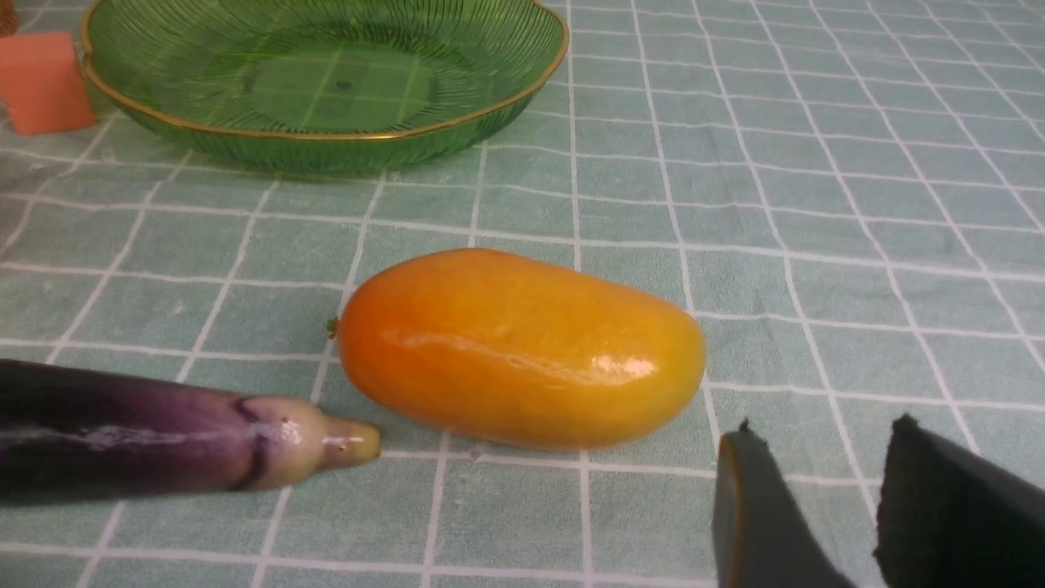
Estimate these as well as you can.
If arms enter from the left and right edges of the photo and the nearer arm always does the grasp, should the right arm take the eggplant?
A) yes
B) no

B

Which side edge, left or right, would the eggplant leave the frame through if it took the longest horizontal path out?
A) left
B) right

B

